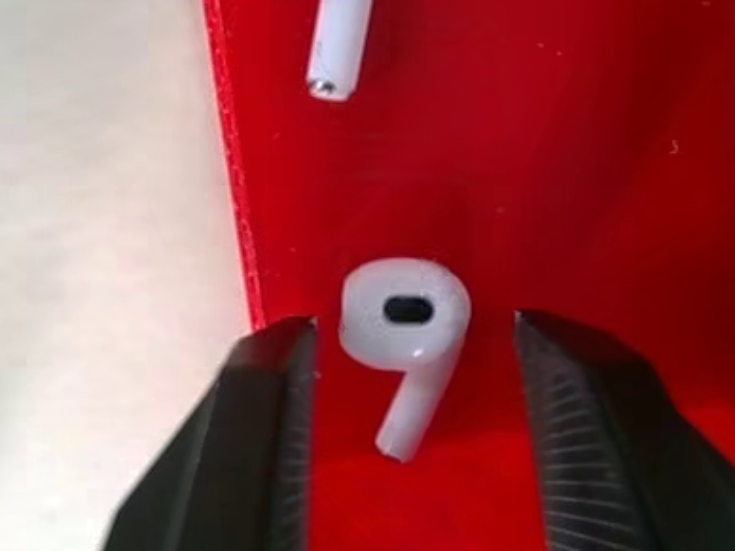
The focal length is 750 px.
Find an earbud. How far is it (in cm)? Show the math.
Location: (404, 319)
Edge pixels: (342, 340), (451, 371)
Span in the image = √((451 - 342)² + (371 - 340)²) = 113 px
Real span ≈ 1.8 cm
Depth = focal length · real span / span in the image = 750 · 1.8 / 113 = 11.9 cm
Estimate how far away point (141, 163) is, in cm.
12.2
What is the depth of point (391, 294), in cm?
11.3
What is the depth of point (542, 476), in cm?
9.0
